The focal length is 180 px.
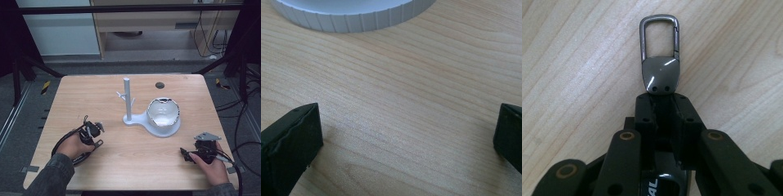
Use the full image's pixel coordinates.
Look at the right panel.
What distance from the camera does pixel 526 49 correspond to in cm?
10.1

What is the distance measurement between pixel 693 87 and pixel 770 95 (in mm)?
47

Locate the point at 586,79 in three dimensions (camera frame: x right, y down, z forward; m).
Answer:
(-0.040, -0.011, 0.106)

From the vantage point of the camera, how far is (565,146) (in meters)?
0.118

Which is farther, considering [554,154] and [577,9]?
[554,154]

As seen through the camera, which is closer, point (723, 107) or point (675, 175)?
point (675, 175)

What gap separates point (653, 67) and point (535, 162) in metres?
0.111

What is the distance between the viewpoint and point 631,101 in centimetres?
11.0

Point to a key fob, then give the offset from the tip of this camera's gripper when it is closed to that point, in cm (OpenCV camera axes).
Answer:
(660, 75), offset (0.0, -1.8, -3.0)

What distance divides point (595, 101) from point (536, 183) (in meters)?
0.081

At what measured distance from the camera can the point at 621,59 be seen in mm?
103

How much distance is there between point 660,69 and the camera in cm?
8.4

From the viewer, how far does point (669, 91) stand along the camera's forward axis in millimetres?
87

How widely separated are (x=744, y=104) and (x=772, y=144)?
0.034 m

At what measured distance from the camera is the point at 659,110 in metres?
0.088

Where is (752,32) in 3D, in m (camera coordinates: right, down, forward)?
(0.055, -0.036, 0.101)

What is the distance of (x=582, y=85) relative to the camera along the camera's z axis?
0.107m
